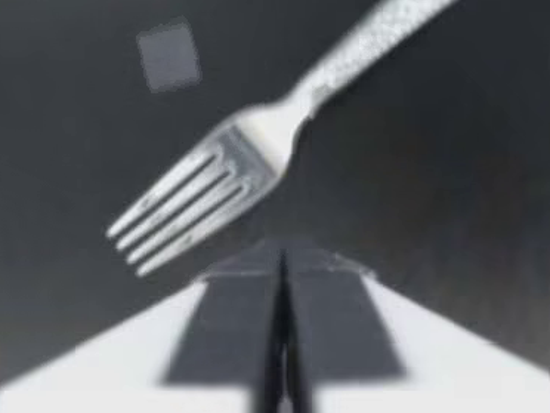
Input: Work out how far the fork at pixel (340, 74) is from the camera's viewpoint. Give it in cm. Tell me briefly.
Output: The camera sees the fork at pixel (340, 74) at a depth of 29 cm.
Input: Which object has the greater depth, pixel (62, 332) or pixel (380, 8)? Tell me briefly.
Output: Between pixel (62, 332) and pixel (380, 8), the object deeper in the scene is pixel (62, 332).
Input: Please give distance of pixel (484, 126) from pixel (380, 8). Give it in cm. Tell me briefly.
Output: Pixel (484, 126) and pixel (380, 8) are 5 cm apart.
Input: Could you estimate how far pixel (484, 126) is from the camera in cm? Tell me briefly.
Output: From the lens, pixel (484, 126) is about 28 cm away.
